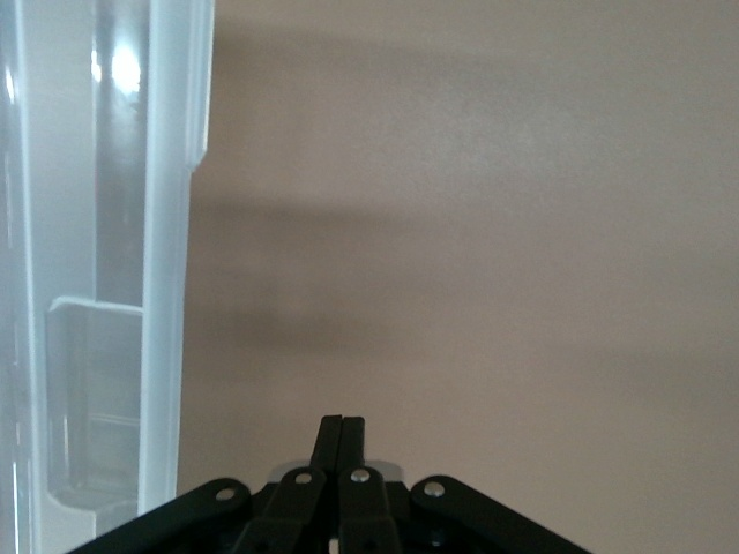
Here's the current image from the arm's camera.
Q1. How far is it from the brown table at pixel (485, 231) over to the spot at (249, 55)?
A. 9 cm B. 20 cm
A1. B

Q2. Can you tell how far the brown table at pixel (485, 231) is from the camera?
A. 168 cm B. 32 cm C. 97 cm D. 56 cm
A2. B

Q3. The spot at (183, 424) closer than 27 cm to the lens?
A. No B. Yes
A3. A

